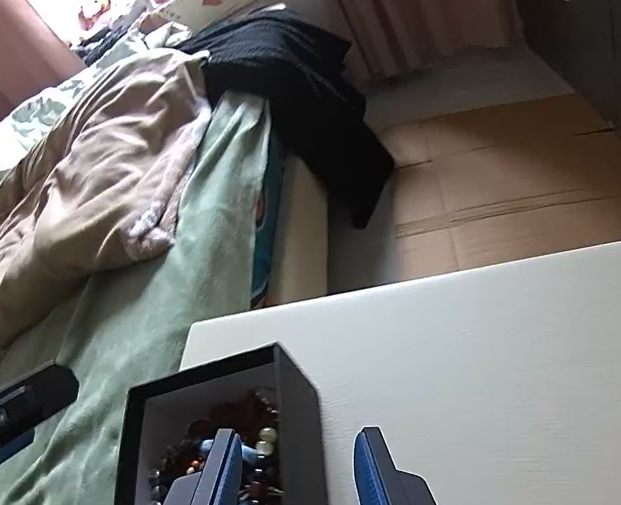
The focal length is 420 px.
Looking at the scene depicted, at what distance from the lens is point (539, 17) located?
1.107 meters

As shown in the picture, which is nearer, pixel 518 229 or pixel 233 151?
pixel 233 151

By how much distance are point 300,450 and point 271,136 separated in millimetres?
629

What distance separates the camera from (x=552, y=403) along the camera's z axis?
18.2cm

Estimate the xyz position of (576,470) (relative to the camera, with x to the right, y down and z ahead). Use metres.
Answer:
(0.133, 0.098, 0.153)

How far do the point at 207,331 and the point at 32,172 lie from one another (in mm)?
765

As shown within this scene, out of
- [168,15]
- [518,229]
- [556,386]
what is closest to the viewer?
[556,386]

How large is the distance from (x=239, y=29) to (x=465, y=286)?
39.56 inches

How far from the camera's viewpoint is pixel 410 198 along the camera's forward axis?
1022 mm

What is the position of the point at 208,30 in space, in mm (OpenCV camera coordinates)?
(-368, -864, 1403)

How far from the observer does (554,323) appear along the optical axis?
21.1cm

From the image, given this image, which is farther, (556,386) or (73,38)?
(73,38)

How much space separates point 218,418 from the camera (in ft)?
0.781

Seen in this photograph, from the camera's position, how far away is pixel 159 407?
0.778 ft

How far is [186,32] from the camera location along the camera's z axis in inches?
51.42

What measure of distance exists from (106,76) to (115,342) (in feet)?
2.000

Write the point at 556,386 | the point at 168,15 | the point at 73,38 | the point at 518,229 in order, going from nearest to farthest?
the point at 556,386
the point at 518,229
the point at 168,15
the point at 73,38

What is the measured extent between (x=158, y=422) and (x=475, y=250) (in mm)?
752

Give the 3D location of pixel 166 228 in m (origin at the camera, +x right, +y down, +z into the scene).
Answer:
(-0.161, -0.031, 0.453)

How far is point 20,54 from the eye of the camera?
53.49 inches

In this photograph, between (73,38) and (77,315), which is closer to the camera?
(77,315)

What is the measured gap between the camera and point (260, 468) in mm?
178

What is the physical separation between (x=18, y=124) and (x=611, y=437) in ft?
5.349
